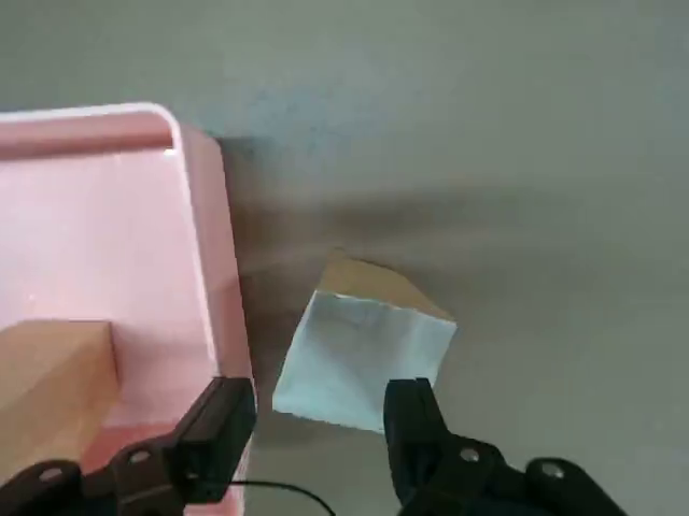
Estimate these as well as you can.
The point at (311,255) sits 0.308 m from the camera.
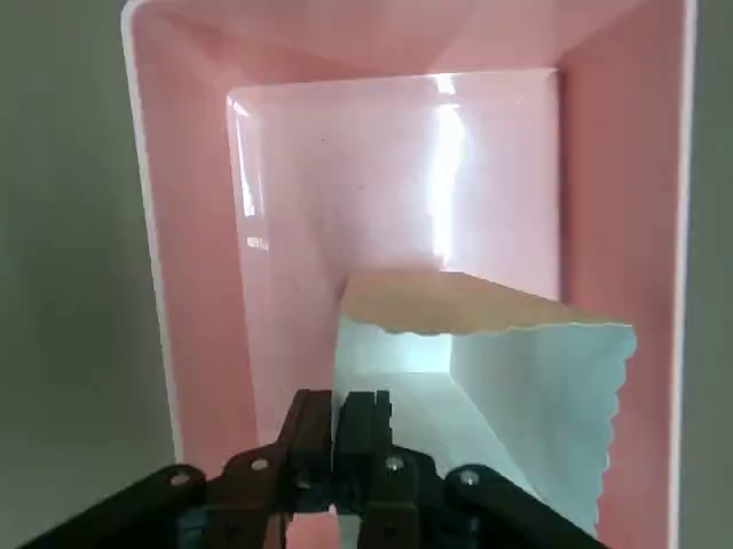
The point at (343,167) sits 0.289 m from the camera.
